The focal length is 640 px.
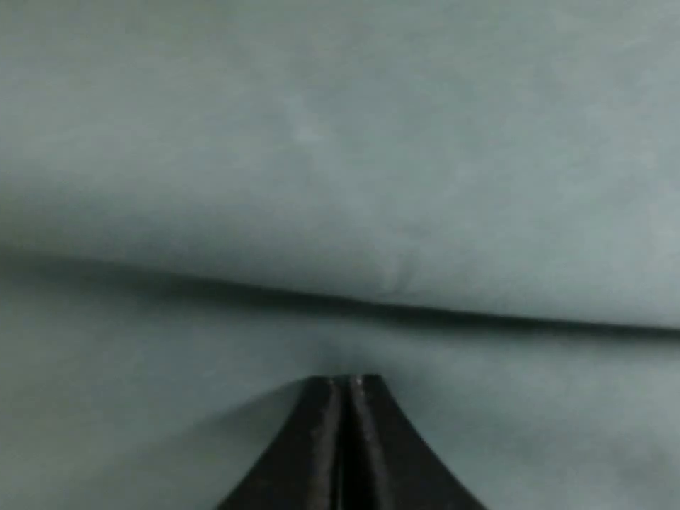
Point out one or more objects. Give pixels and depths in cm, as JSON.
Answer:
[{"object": "green cloth", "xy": [330, 176], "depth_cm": 11.2}]

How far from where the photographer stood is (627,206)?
0.121 m

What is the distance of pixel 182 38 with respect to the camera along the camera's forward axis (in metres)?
0.107

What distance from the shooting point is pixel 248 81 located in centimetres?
11.0

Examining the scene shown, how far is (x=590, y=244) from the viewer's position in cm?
12.0

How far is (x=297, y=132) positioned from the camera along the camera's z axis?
11.1 centimetres

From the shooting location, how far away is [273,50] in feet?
0.361

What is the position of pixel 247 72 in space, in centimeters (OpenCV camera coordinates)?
(-1.6, -3.1, 11.0)

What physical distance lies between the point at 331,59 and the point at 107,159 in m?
0.041

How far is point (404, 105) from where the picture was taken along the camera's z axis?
114 mm

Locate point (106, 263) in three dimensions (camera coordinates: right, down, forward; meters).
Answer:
(-0.040, 0.002, 0.110)

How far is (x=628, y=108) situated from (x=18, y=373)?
12.0cm

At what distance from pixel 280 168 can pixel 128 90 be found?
28mm

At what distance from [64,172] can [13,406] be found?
0.044 metres

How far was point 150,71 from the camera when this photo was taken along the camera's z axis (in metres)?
0.107
